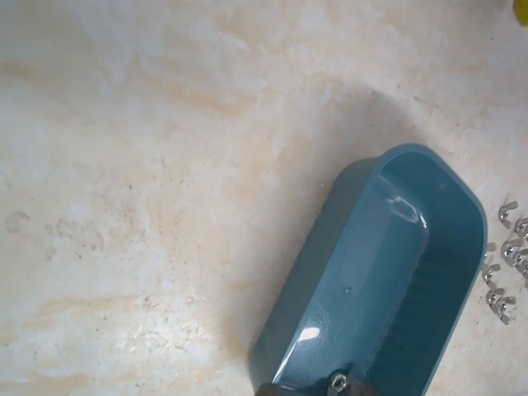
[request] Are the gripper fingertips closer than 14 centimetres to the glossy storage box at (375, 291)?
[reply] no
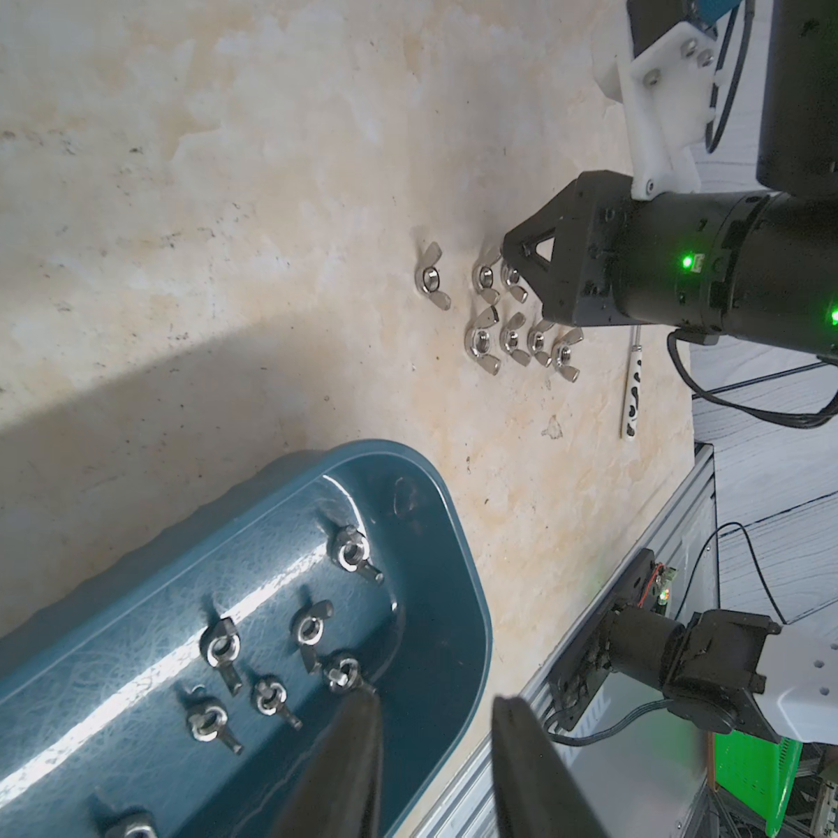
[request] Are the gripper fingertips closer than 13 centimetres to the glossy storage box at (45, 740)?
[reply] no
